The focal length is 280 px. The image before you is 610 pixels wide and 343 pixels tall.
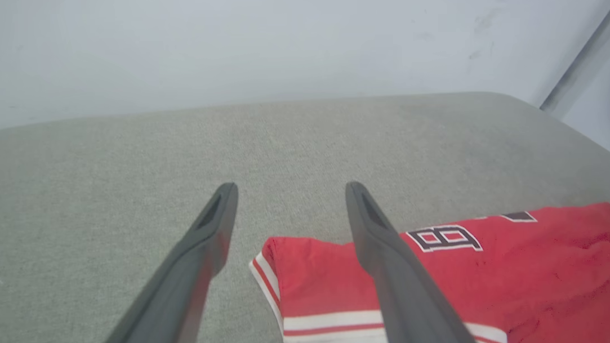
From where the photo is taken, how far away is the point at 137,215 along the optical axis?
25.8cm

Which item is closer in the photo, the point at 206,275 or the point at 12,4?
the point at 206,275

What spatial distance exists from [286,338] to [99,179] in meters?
0.252

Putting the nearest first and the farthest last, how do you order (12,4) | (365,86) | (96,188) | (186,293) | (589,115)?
1. (186,293)
2. (96,188)
3. (12,4)
4. (365,86)
5. (589,115)

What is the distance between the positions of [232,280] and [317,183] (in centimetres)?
13.8

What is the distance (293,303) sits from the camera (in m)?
0.195

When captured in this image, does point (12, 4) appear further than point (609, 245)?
Yes

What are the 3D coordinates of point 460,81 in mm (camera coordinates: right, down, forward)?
(472, -274, 832)

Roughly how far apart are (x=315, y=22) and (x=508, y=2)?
0.547 metres

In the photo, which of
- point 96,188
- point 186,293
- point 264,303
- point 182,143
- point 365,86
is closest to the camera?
point 186,293

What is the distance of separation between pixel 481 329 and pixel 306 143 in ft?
0.867

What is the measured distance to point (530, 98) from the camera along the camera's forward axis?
100.5 centimetres

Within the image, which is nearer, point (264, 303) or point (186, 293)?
point (186, 293)

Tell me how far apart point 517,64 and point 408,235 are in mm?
926

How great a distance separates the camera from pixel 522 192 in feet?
1.138

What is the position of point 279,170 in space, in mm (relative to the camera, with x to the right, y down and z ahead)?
(-29, -1, 323)

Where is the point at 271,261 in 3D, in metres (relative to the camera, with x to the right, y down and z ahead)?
(-0.025, 0.067, 0.206)

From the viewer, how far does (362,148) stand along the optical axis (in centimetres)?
37.5

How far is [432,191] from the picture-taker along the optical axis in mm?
326

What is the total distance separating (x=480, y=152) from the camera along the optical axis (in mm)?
402

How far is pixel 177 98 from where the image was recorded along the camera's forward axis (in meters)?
0.594

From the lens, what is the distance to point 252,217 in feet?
0.887

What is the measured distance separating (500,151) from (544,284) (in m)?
0.224
